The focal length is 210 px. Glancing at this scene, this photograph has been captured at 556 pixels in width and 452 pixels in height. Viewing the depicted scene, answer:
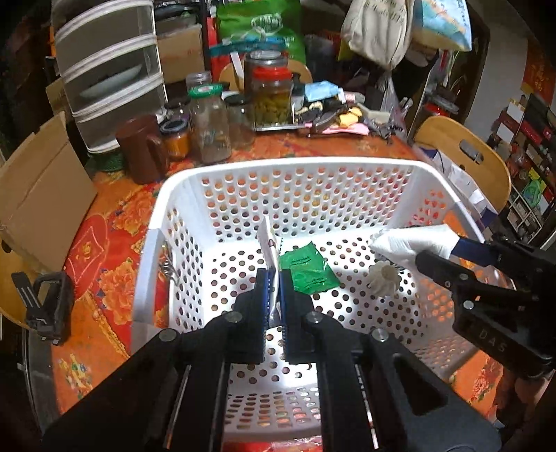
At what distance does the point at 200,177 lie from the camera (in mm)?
190

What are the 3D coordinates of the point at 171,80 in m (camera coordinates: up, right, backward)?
(0.528, -0.385, -0.622)

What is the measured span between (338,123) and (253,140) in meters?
0.206

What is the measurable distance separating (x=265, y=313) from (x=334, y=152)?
41.3 centimetres

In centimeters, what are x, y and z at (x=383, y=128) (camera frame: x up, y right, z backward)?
(24.2, 29.6, -48.2)

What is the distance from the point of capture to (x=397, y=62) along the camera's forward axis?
485mm

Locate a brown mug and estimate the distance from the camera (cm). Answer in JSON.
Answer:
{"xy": [142, 150], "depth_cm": 30.6}

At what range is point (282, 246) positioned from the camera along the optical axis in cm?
26.8

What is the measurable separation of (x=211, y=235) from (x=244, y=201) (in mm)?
61

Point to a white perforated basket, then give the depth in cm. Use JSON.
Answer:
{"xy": [306, 167], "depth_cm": 20.1}

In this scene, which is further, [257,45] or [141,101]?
[257,45]

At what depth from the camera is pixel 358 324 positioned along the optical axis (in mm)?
201

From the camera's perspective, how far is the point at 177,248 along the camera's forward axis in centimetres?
17.5

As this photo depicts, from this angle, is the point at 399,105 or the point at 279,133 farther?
the point at 399,105

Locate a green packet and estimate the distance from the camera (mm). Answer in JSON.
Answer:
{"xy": [308, 271], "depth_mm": 234}

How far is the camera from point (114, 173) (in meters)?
0.381

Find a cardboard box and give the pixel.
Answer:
(38, 195)

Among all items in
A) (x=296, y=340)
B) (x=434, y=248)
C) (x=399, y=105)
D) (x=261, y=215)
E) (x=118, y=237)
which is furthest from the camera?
(x=399, y=105)

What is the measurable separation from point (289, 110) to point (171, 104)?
266mm

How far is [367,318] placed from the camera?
0.675 feet

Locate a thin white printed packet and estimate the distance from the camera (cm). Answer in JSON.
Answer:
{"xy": [269, 243], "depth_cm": 12.4}

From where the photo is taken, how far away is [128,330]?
0.194 meters
